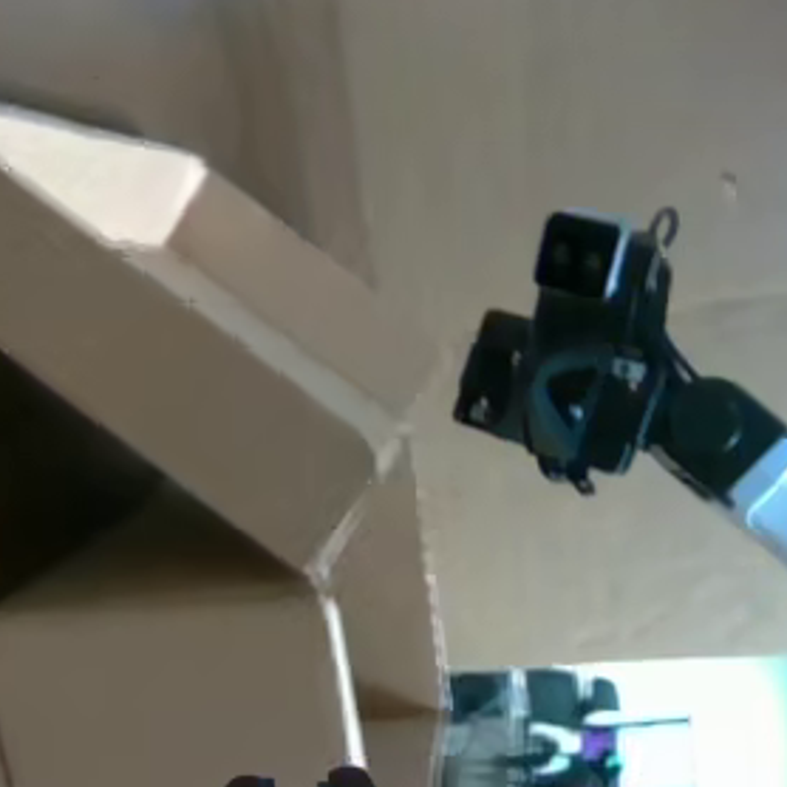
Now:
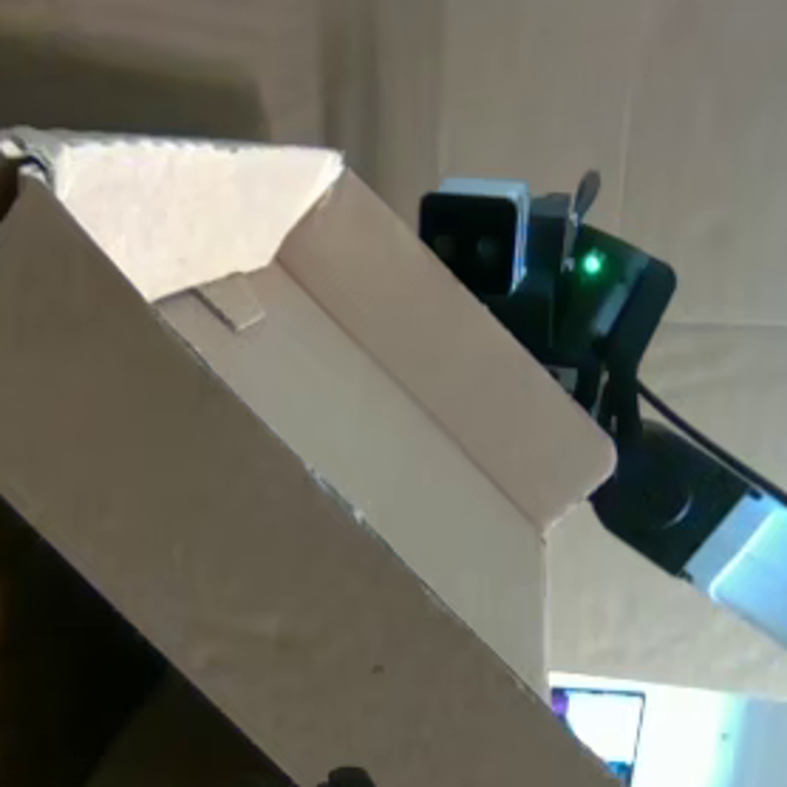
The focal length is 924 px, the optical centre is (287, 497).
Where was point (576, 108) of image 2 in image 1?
[473, 149]
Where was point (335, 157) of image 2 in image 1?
[196, 161]
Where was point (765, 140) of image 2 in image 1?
[640, 148]
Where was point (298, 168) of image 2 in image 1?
[163, 163]
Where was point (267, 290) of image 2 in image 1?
[154, 255]
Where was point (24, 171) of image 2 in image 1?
out of view
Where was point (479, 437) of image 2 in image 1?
[336, 347]
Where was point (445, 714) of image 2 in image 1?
[194, 363]
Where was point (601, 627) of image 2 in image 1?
[590, 612]
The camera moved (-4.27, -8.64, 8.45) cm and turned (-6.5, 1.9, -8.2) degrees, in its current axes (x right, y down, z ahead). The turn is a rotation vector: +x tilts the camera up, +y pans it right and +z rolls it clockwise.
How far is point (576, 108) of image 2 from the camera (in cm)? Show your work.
Same point in image 1: (473, 149)
Lens distortion: small
Without the rotation = (473, 149) rotated by (6.5, -1.9, 8.2) degrees = (507, 57)
Parallax in x = 507 − 576 = -69 px
Pixels from centre = 507 − 287 = 220 px
Depth = (focal length × move right − pixels from centre × move ahead) / parallax = (924 × (-4.27) − 220 × 8.45) / (-69) = (-3945.48 − 1859) / (-69) = -5804.48 / (-69) = 84.1 cm
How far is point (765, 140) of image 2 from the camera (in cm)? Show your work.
Same point in image 1: (640, 148)
Lens distortion: small
Without the rotation = (640, 148) rotated by (6.5, -1.9, 8.2) degrees = (676, 83)
Parallax in x = 676 − 765 = -89 px
Pixels from centre = 676 − 287 = 389 px
Depth = (focal length × move right − pixels from centre × move ahead) / parallax = (924 × (-4.27) − 389 × 8.45) / (-89) = (-3945.48 − 3287.05) / (-89) = -7232.53 / (-89) = 81.3 cm
